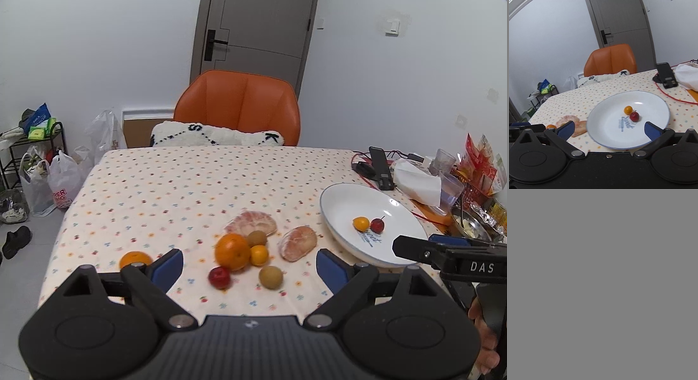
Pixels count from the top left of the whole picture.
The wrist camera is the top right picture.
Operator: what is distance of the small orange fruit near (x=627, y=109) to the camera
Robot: The depth is 28.3 cm.
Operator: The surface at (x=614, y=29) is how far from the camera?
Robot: Depth: 145.5 cm.
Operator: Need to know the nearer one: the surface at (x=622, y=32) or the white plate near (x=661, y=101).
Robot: The white plate near (x=661, y=101) is nearer the lens.
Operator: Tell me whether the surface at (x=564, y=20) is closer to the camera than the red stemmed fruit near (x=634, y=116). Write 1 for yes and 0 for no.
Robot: 0
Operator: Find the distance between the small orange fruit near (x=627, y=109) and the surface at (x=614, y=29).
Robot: Looks like 157.8 cm.
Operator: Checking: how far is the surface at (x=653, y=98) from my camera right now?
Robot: Roughly 27.6 cm from the viewpoint.
